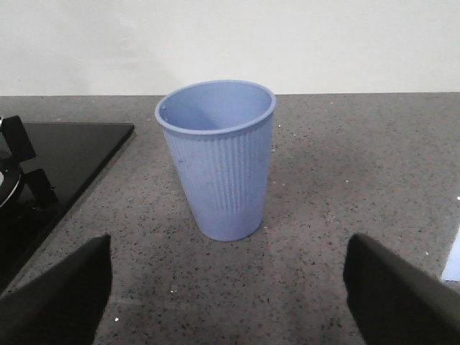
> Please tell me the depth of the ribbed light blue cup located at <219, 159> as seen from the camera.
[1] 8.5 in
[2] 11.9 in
[1] 8.5 in
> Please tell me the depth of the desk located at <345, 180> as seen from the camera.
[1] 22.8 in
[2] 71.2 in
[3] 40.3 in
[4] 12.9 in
[4] 12.9 in
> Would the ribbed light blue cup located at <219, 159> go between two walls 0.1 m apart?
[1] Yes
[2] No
[1] Yes
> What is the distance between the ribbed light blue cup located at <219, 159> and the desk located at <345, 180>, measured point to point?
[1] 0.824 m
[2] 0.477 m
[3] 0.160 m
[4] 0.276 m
[3] 0.160 m
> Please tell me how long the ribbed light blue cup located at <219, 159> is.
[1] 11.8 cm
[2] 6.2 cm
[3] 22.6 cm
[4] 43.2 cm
[1] 11.8 cm
